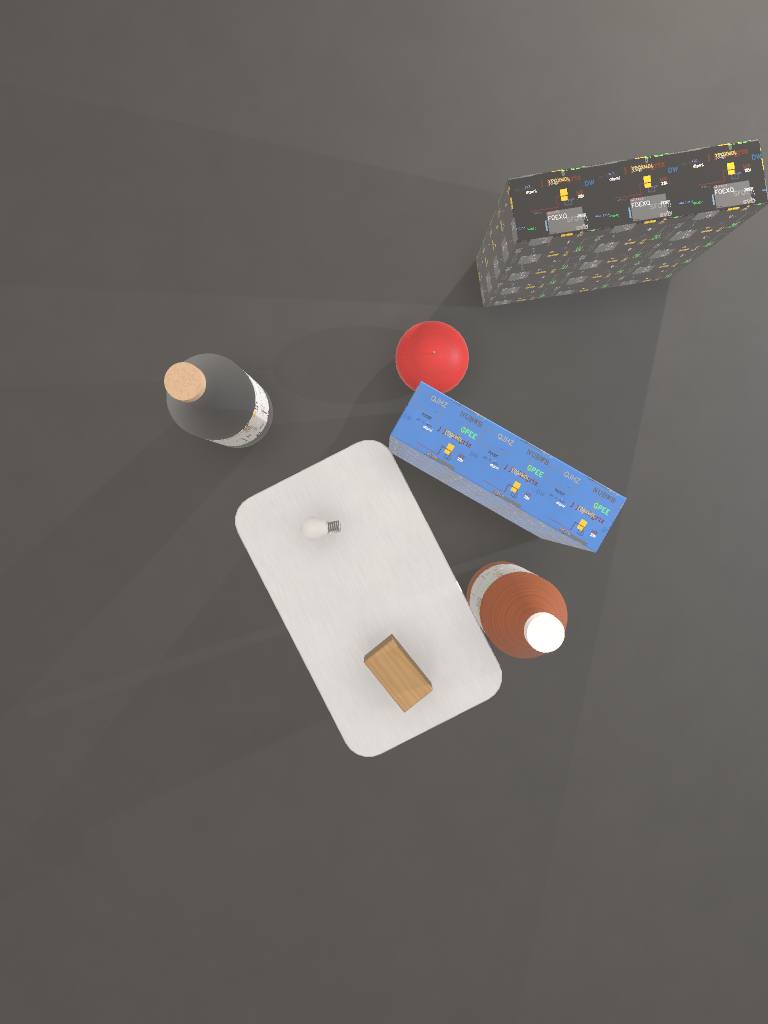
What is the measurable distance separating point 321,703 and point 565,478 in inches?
16.96

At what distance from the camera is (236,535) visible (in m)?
1.103

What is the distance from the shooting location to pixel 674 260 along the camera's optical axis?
1001 millimetres

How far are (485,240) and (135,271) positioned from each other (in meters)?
0.381

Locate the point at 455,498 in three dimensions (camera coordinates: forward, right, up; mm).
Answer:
(1103, 77, 15)

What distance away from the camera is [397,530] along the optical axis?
3.075 ft

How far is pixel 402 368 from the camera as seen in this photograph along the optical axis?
104.8 cm

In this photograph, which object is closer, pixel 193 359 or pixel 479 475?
pixel 479 475

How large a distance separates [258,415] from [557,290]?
0.343m

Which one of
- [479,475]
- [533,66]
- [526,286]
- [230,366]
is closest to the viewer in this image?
[479,475]

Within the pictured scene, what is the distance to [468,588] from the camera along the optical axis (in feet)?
3.591

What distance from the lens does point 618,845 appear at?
1.109m

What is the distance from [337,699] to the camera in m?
0.940

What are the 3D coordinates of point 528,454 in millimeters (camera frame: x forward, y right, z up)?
(815, 116, 46)

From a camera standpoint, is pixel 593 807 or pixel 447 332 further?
pixel 593 807

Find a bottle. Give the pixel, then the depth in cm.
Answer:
[517,609], 87.1 cm

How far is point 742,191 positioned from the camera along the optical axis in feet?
2.685

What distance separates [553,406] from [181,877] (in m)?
0.653
